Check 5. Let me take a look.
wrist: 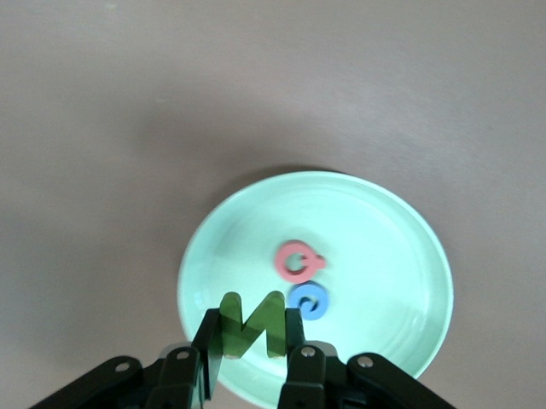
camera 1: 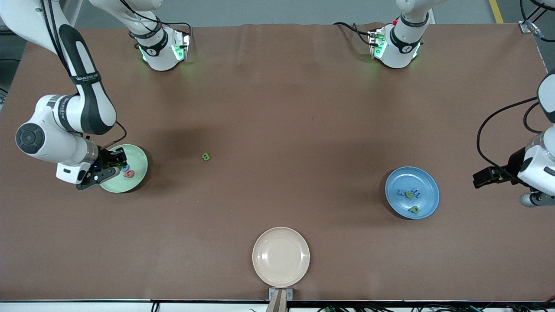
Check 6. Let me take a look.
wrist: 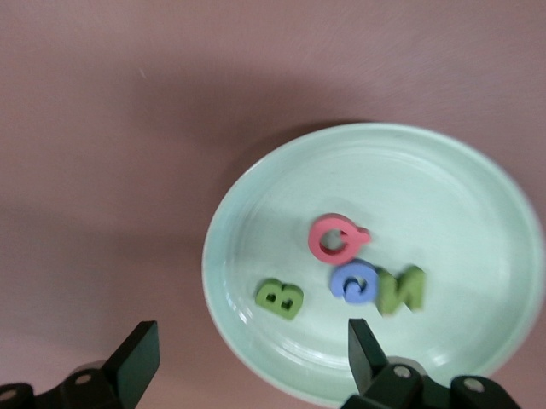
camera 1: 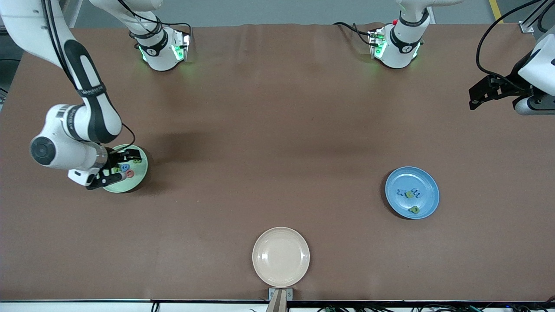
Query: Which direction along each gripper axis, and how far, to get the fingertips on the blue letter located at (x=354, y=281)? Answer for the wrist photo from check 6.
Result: Right: 6.3 cm, then up: 0.4 cm, then forward: 5.2 cm
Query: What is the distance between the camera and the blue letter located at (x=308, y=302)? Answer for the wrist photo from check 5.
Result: About 25.5 cm
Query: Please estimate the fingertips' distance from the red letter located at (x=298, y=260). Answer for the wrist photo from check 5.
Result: About 9.8 cm
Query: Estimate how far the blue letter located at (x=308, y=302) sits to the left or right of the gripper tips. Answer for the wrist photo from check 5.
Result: Right: 3.7 cm
